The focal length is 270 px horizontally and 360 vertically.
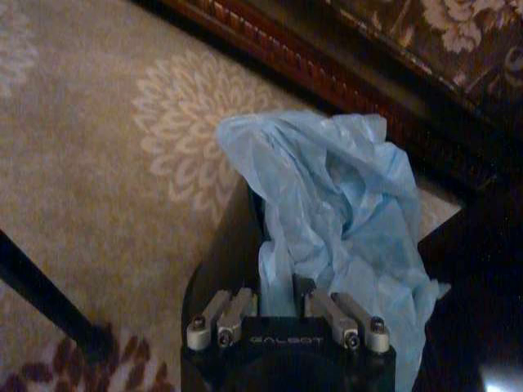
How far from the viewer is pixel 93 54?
57.4 centimetres

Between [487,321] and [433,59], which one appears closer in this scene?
[487,321]

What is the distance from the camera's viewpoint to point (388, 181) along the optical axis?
0.294m

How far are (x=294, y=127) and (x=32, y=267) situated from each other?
26.4 cm

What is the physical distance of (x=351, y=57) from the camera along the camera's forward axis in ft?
2.411

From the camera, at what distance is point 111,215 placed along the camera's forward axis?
444mm

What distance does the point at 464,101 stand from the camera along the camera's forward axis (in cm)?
70.7

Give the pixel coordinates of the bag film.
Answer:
(278, 299)

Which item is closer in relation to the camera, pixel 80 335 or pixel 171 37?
pixel 80 335

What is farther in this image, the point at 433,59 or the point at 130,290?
the point at 433,59

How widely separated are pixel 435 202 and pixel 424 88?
383mm

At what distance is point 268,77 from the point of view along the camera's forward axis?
852 mm

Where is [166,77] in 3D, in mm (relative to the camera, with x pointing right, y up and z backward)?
(-242, 221, -644)

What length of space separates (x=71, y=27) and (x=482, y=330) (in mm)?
961

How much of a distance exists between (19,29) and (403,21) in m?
0.788

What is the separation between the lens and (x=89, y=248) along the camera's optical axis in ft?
1.333

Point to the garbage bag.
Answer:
(335, 212)

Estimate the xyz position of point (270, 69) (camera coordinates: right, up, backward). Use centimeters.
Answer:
(1.4, 31.8, -87.8)

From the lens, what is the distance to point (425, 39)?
607 millimetres
